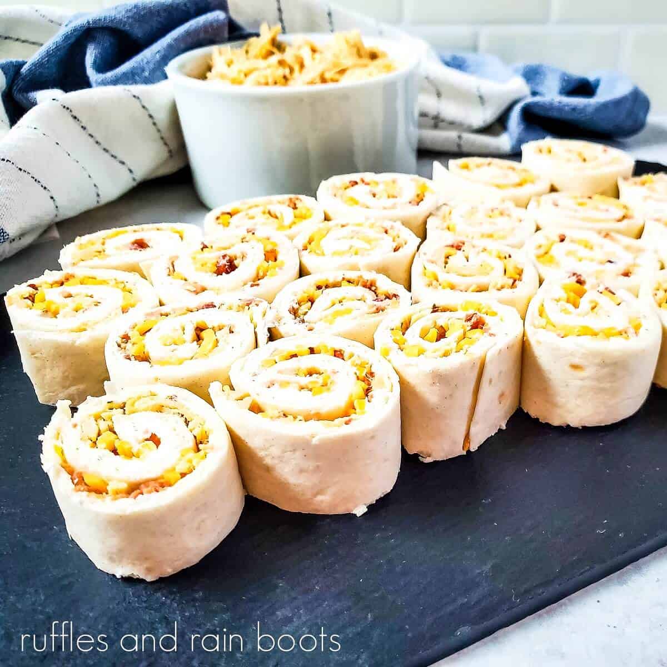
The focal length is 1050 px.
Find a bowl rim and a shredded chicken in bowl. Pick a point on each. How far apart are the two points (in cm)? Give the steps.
Bowl rim: at (302, 89), depth: about 34.9 cm
Shredded chicken in bowl: at (298, 60), depth: about 37.2 cm
Gap across the image: about 1.6 cm
Depth gap = 37.2 - 34.9 = 2.3 cm
Straight-line distance = sqrt(gap across the image^2 + depth gap^2) = sqrt(1.6^2 + 2.3^2) = 2.8 cm
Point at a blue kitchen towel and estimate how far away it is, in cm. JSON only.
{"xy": [561, 101], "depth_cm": 41.4}
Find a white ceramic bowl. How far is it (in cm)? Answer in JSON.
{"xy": [294, 128], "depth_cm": 35.5}
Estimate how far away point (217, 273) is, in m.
0.313
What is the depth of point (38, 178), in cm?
35.4
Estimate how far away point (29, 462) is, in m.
0.281
